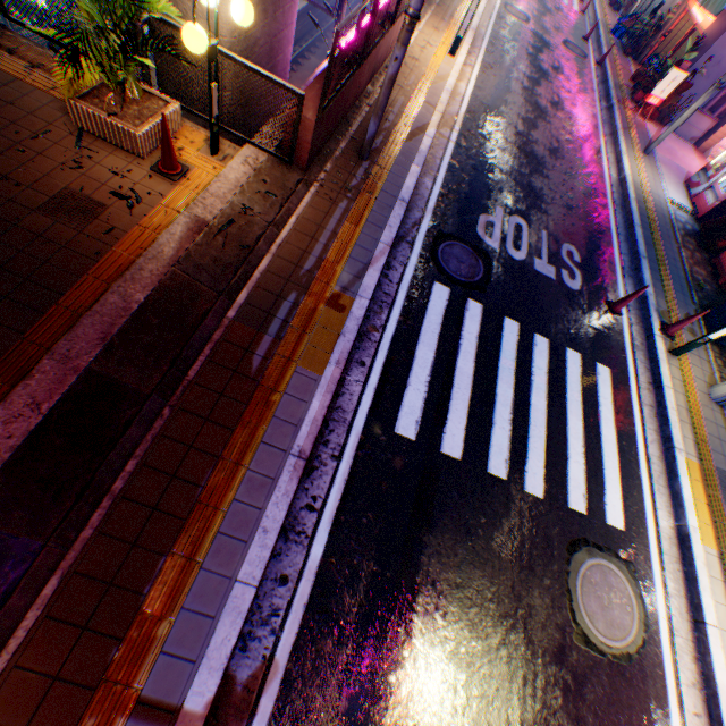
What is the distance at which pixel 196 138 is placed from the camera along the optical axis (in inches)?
236

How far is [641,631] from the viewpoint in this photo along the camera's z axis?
200 inches

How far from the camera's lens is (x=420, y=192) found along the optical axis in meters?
8.01

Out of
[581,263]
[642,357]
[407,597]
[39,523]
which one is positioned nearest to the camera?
[39,523]

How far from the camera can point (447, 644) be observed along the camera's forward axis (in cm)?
422

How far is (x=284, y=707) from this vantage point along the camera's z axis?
3.52 m

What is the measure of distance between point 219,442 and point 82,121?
502cm

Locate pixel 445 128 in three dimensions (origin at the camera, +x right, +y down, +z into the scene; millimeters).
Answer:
(2188, -6231, 9656)

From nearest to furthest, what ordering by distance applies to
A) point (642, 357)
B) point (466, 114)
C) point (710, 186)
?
point (642, 357) → point (466, 114) → point (710, 186)

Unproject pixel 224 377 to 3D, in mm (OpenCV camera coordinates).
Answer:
(-1745, 178, 4559)

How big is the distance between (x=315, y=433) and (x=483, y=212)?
6803 millimetres

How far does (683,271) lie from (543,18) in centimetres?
1640

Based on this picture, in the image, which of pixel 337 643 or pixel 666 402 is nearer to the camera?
pixel 337 643

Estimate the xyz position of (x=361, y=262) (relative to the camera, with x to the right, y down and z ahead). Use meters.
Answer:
(-0.03, -1.72, 6.21)

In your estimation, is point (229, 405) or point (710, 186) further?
point (710, 186)

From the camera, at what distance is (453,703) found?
3980mm

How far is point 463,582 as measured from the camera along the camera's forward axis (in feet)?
15.1

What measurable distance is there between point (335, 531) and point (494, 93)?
1386 cm

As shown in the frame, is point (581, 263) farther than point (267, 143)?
Yes

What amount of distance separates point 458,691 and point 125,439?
181 inches

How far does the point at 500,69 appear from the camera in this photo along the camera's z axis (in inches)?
508

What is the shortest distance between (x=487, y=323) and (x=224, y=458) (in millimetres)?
5111

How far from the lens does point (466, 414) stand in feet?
18.9
